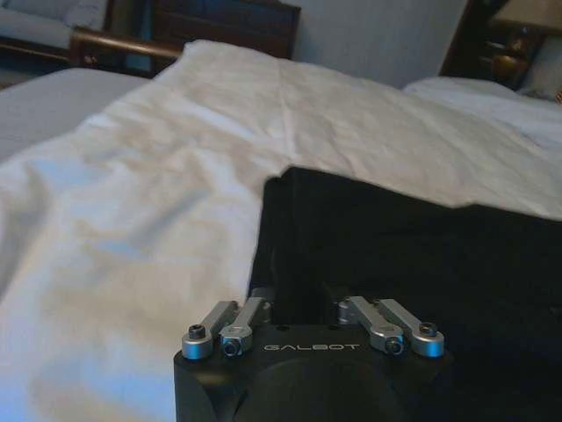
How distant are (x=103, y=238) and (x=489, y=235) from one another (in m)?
0.357

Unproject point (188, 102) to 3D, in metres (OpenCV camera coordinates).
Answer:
(-0.163, -0.194, 0.594)

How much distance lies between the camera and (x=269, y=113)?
61.4 centimetres

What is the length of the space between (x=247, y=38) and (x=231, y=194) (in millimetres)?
2841

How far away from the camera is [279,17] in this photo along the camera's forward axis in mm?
2744

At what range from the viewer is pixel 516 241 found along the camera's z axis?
0.352 meters

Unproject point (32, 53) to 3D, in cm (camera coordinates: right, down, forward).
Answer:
(-183.3, -118.4, 251.1)

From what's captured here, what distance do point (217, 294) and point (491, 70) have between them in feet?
9.095

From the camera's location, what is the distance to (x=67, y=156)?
0.337 metres

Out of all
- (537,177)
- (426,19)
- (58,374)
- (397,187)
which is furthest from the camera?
(426,19)

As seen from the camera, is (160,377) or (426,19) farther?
(426,19)

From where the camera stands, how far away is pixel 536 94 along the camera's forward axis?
6.713 ft

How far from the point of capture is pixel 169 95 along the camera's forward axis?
24.29 inches

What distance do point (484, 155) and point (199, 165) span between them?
0.610 meters

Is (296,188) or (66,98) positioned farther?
(66,98)

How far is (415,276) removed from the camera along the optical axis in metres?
0.259

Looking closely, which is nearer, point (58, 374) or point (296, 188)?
point (58, 374)

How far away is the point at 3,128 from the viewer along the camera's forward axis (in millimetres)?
775

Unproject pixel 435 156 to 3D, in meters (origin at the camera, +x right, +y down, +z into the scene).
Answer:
(0.284, -0.109, 0.643)

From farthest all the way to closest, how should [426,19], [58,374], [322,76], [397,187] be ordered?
[426,19], [322,76], [397,187], [58,374]

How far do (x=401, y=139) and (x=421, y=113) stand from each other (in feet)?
1.058

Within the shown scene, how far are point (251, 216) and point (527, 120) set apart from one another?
3.547ft

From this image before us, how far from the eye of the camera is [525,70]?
7.526 feet
